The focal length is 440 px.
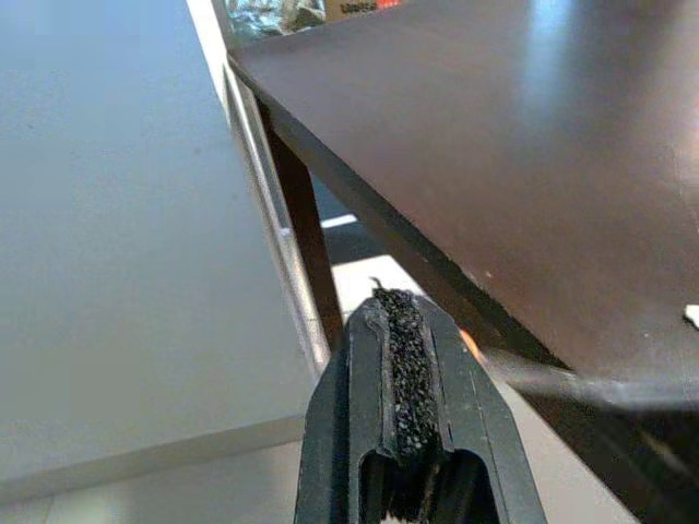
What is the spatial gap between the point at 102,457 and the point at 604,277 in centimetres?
94.1

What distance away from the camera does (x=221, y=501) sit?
86.4cm

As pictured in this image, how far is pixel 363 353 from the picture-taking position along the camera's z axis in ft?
0.27

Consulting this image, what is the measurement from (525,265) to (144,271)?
1.723 feet

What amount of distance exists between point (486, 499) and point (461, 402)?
0.01m

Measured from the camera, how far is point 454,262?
172 millimetres

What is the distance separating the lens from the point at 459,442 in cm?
6.7

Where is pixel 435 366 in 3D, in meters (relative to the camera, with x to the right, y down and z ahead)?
(0.015, 0.019, 0.080)

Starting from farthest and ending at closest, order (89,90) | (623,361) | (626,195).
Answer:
1. (89,90)
2. (626,195)
3. (623,361)

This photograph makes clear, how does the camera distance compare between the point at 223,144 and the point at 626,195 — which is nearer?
the point at 626,195

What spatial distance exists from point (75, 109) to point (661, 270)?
501 mm

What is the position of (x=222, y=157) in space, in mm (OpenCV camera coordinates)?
(-148, -117, 512)

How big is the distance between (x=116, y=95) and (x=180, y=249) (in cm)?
19.6

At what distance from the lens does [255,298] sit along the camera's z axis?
2.151ft

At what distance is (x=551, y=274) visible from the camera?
0.16 m

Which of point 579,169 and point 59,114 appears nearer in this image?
point 579,169

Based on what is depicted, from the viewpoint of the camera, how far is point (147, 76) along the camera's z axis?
441 millimetres

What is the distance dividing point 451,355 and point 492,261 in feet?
0.32

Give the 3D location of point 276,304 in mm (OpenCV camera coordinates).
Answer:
(-112, 68, 675)

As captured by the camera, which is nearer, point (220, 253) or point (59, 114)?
point (59, 114)

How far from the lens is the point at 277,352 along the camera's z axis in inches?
29.15

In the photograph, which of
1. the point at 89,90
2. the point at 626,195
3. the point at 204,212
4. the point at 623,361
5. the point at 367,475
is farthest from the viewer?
the point at 204,212

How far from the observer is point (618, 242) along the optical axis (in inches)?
6.73
